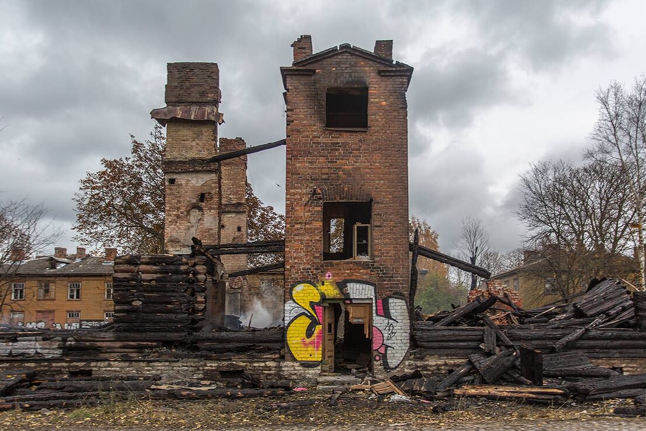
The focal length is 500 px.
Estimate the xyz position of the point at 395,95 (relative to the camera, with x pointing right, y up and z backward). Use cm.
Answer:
(190, 315, -1302)

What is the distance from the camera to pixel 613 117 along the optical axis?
25.0 meters

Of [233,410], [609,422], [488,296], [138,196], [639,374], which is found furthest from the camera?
[138,196]

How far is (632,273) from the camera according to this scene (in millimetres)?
27779

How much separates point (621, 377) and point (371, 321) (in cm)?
570

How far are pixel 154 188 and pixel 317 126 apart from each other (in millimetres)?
18476

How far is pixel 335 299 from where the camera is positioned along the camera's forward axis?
490 inches

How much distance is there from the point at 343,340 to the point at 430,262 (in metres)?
48.9

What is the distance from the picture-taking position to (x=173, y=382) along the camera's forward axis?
12.2 m

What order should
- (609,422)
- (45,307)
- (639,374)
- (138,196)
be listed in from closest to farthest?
(609,422), (639,374), (138,196), (45,307)

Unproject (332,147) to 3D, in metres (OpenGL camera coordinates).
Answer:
(0.25, 1.77, -12.86)

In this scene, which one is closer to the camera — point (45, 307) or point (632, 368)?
point (632, 368)

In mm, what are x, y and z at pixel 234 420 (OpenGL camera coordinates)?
(-1635, -3792, -9294)

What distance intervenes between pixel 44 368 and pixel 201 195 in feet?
23.2

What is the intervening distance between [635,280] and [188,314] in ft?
90.1

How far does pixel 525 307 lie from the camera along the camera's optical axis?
4302 cm

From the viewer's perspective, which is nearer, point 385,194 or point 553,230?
point 385,194

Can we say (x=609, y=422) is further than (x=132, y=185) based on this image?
No

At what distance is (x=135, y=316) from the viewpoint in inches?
507

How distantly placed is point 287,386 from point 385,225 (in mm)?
4600

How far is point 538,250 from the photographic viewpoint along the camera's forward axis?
30027mm

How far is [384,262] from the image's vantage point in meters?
12.6

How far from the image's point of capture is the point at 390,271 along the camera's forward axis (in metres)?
12.6
